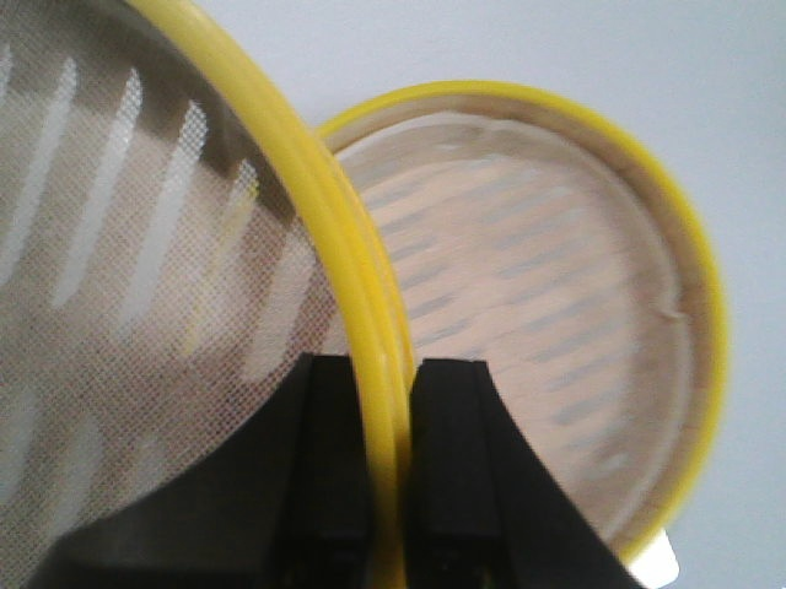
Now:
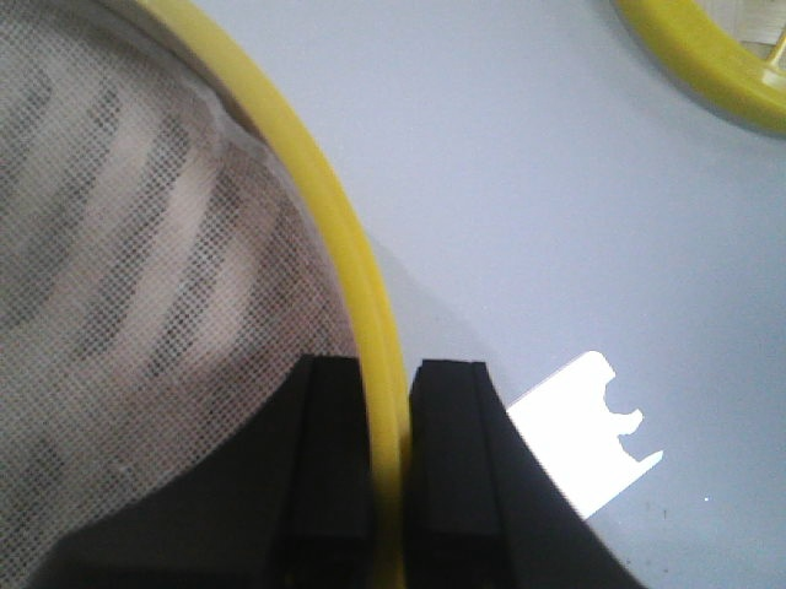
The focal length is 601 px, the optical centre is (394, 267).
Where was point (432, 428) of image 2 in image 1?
on the gripper
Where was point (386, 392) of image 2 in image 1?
moved
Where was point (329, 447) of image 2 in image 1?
on the gripper
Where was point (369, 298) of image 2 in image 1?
moved
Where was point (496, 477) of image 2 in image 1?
on the gripper
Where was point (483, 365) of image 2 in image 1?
on the gripper
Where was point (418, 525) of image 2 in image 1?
on the gripper
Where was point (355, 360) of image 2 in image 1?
on the gripper
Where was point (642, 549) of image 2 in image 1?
out of view
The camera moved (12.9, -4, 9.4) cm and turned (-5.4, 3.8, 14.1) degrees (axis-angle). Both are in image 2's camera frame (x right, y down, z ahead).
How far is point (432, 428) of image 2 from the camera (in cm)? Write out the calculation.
Same point in image 1: it moves with the camera, so can't triangulate
Depth by eye ≈ 9.2 cm
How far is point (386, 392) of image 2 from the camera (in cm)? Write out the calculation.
Same point in image 1: it moved, so can't triangulate
Depth by eye ≈ 9.3 cm
